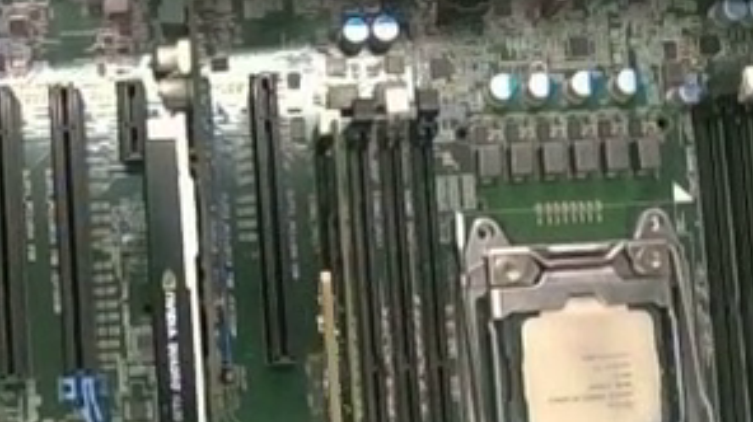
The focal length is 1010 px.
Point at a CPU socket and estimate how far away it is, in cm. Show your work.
Pixel: (583, 372)
Endpoints: (466, 385), (699, 361)
Span in pixels = sqrt((699 - 466)**2 + (385 - 361)**2) = 234 px
Real span ~ 7.6 cm
Depth = focal length * real span / span in pixels = 1010 * 7.6 / 234 = 32.8 cm
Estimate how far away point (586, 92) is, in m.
0.32
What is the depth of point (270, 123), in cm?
31.3
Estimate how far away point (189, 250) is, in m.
0.24
